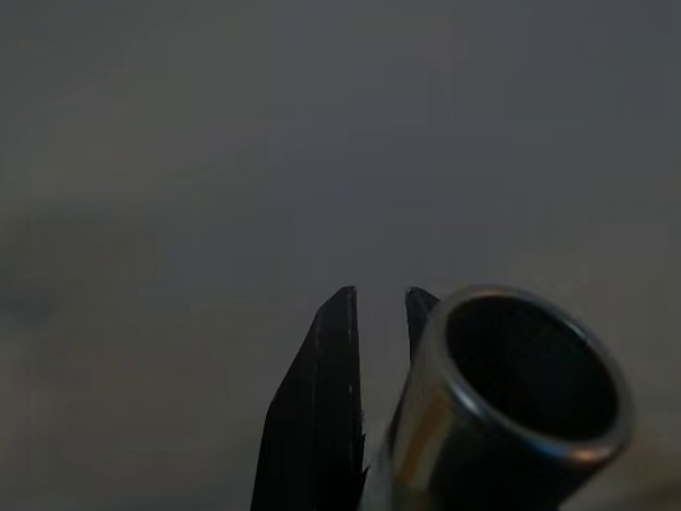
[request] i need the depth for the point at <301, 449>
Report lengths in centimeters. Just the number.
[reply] 6.8
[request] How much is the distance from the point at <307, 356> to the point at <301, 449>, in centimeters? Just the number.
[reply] 1.5
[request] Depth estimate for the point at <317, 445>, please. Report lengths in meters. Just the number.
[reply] 0.067
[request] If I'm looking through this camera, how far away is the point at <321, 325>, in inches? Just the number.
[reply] 3.4
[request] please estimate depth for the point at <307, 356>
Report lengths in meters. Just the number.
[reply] 0.079
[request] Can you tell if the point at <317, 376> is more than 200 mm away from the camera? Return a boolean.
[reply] false
